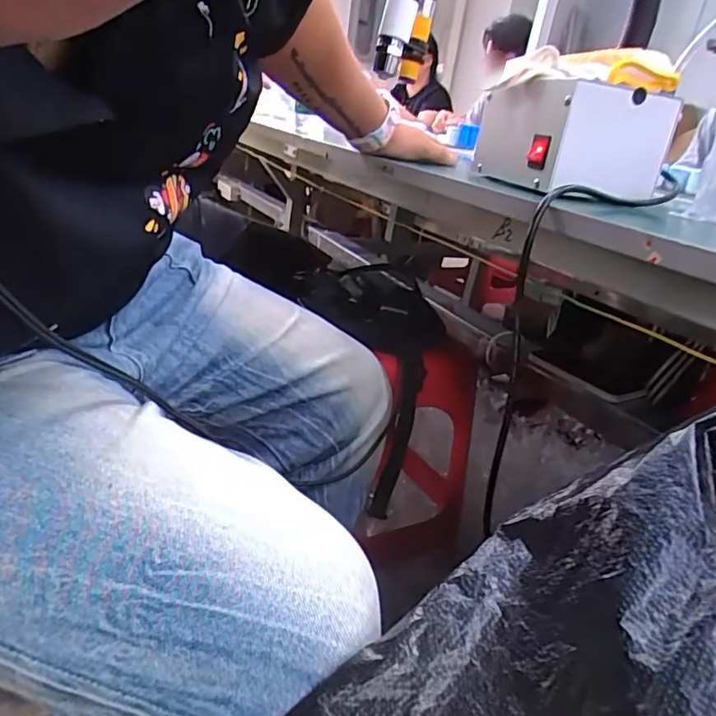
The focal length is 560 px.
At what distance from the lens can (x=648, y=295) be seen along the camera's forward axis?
2.105 ft

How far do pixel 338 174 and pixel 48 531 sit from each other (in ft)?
3.843

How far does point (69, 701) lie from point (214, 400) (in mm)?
306

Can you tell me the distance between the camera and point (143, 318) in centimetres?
48.2

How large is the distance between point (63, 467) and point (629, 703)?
27.0 centimetres

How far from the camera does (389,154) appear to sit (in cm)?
72.2

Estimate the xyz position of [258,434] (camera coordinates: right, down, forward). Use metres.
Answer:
(-0.105, 0.082, 0.595)

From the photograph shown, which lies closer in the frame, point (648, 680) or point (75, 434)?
point (648, 680)

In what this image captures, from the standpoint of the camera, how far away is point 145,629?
25.5 centimetres

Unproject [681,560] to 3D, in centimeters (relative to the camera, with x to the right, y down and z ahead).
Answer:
(14.3, 9.0, 24.9)

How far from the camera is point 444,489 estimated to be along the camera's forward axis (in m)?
1.038

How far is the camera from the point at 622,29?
593 millimetres

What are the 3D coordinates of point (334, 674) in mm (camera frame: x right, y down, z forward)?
(-11, 151, 268)

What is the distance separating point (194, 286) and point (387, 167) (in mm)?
301

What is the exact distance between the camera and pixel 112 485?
0.277m

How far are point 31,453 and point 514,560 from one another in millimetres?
250

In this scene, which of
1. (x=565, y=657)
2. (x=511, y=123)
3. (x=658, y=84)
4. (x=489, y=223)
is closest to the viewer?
(x=565, y=657)

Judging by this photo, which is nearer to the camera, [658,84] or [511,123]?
[658,84]

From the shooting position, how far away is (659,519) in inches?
10.31

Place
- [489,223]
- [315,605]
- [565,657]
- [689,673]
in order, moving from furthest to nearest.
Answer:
[489,223], [315,605], [565,657], [689,673]

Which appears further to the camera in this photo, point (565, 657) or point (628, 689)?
point (565, 657)

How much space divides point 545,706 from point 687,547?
94 millimetres

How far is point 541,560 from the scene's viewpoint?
0.286 metres
